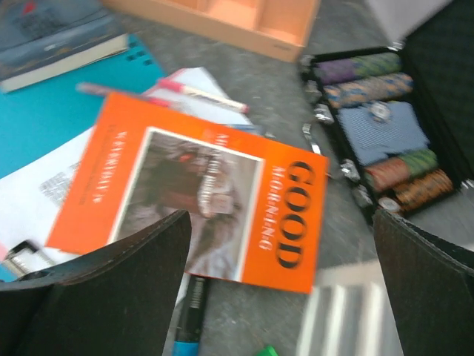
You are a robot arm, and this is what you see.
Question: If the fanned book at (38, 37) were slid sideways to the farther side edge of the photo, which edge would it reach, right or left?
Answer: Right.

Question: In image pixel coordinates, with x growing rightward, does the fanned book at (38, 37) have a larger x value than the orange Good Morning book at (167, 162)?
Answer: No.

